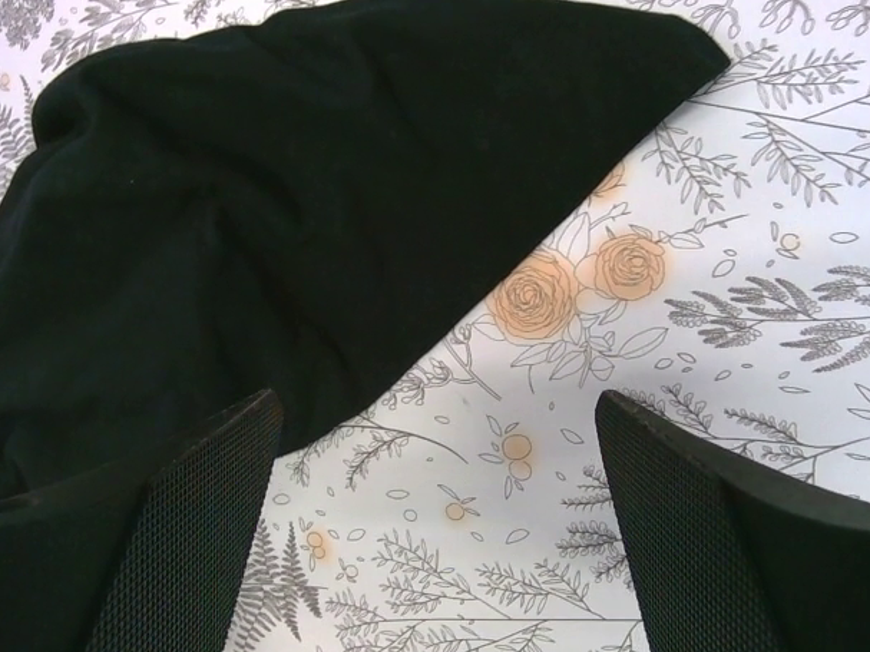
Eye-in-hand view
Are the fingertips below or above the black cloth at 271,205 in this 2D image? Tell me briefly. In the 2D image, the fingertips are below the black cloth at 271,205.
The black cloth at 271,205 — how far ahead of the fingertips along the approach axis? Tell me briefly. 11.8 cm more.
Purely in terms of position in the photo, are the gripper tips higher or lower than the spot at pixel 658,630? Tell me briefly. The gripper tips are higher in the photo.
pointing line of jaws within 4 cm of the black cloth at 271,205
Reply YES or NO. NO
